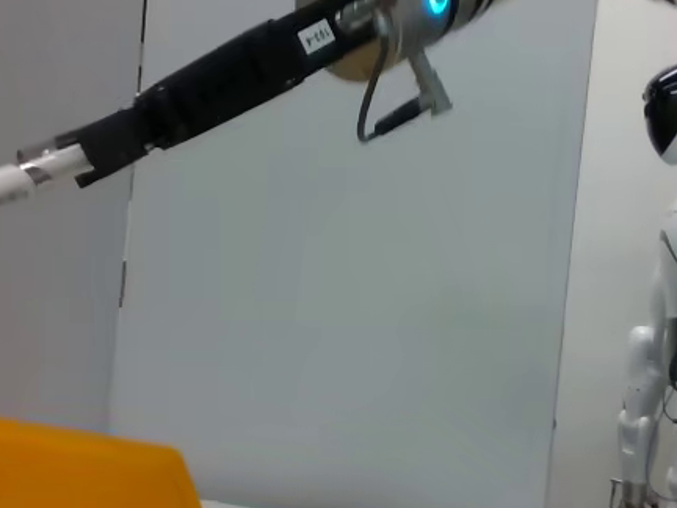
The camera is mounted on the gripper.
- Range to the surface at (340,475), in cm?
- 83.4 cm
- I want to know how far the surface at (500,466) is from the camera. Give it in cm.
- 79.9 cm
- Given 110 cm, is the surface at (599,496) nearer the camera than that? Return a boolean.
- false
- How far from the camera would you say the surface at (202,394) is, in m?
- 0.870 m
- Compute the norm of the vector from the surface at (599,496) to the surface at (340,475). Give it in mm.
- 1741 mm
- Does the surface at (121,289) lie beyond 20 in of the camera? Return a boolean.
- true
